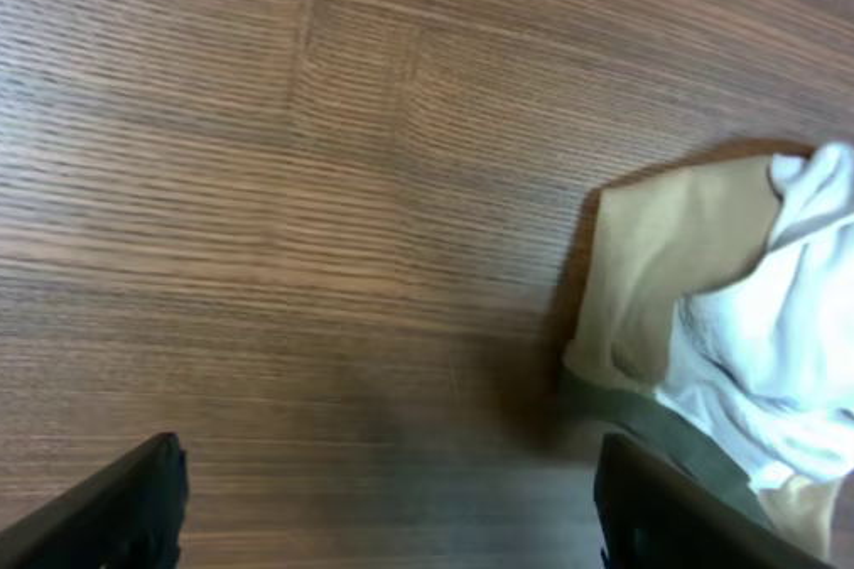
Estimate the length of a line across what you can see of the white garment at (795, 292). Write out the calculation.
Actual size ≈ 14.4 cm
Endpoints: (795, 157), (795, 471)
Apparent size = 471 - 157 = 314 px
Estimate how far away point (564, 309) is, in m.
0.216
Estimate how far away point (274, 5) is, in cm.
17.0
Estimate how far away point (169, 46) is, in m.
0.163
